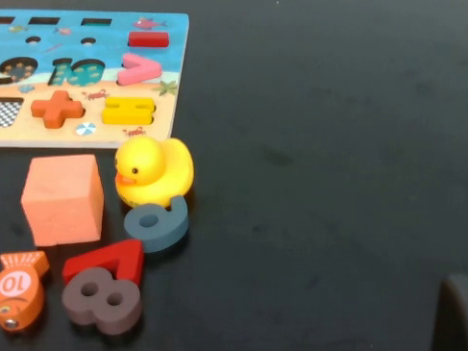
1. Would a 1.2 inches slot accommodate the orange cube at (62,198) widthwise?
No.
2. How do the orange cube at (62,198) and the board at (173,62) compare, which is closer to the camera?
That would be the orange cube.
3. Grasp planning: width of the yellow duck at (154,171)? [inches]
1.8 inches
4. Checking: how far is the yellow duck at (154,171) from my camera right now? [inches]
Somewhere near 13.1 inches.
